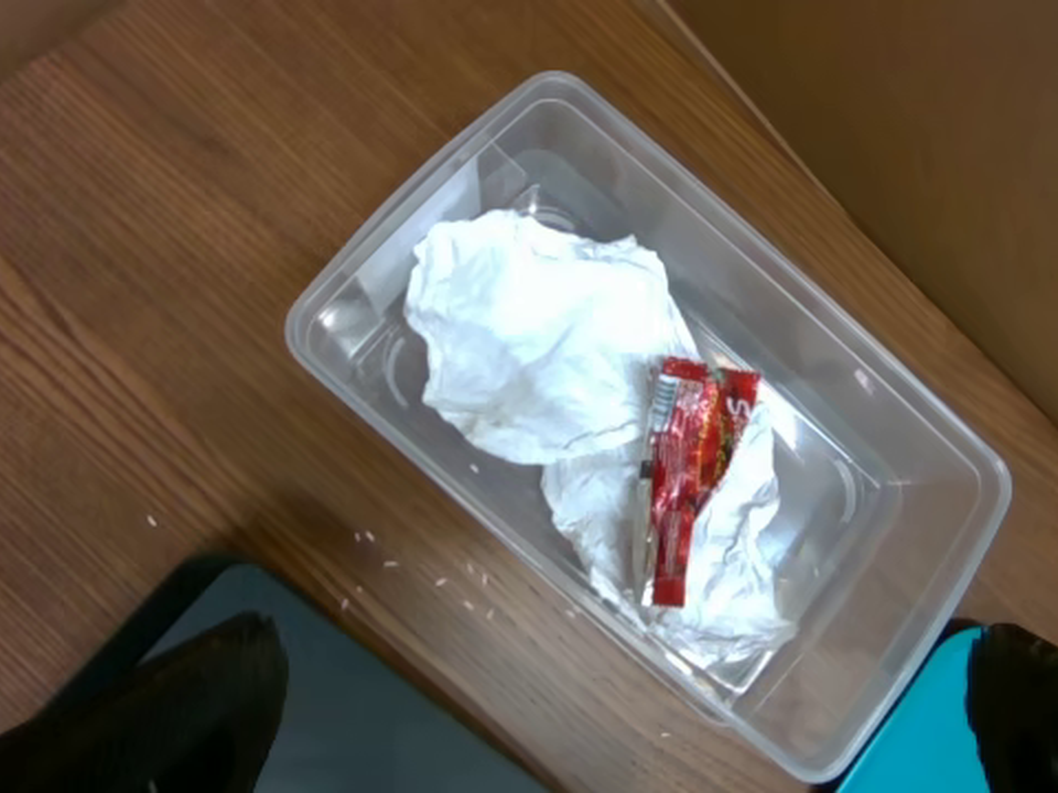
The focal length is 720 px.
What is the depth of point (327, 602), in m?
0.379
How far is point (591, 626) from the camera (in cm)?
40.8
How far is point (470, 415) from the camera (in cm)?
39.0
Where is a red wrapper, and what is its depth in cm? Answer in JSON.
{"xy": [704, 397], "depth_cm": 40.1}
